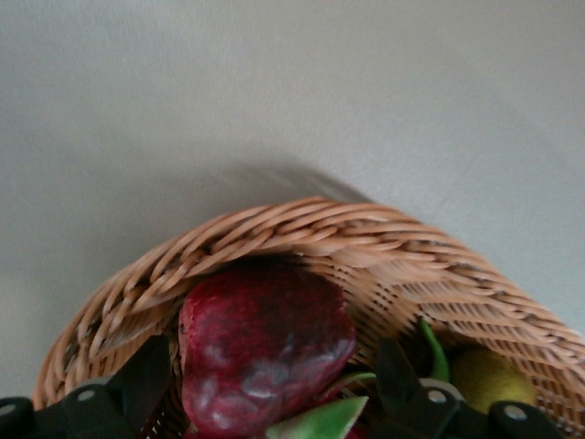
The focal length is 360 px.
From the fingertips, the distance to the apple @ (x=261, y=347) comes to 31 millimeters.
